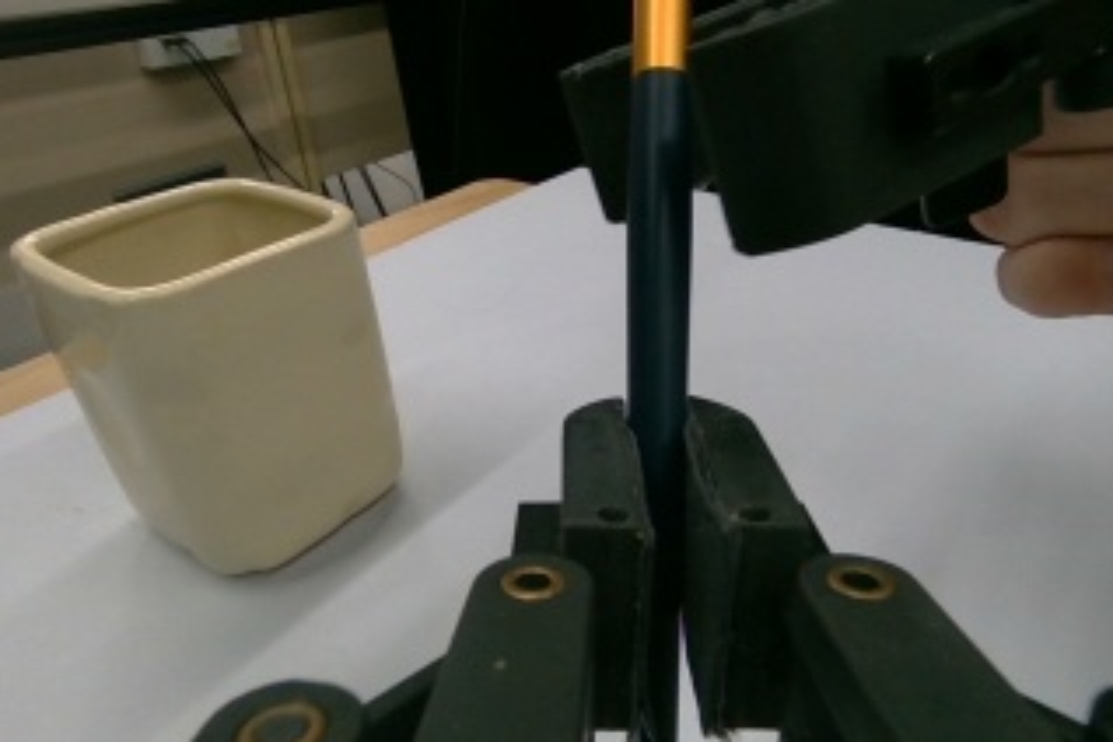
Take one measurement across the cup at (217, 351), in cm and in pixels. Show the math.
Actual span ≈ 13.1 cm
Endpoints: (168, 189), (282, 560)
Apparent span = √((282 - 168)² + (560 - 189)²) = 388 px
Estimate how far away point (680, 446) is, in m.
0.089
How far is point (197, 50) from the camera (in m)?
1.284
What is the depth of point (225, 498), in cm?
23.0
